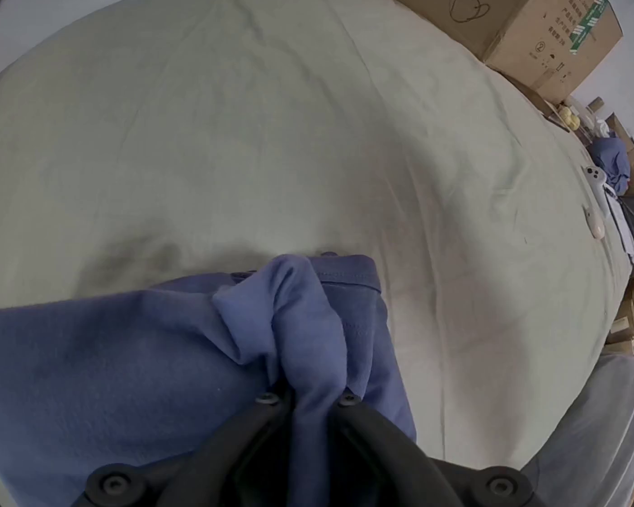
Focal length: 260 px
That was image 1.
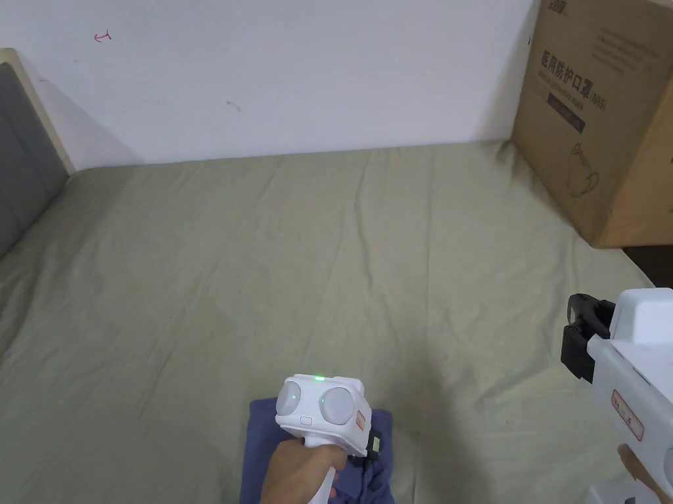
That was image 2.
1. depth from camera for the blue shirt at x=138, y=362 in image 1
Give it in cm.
9.3
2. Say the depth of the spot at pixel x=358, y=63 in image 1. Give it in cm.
24.7
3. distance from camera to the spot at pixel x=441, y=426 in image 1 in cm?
12.3
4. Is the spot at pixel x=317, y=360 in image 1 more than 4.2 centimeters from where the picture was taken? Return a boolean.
True
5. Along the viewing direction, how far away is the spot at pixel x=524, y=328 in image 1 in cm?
16.2
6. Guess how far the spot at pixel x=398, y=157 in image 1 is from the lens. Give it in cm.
19.3
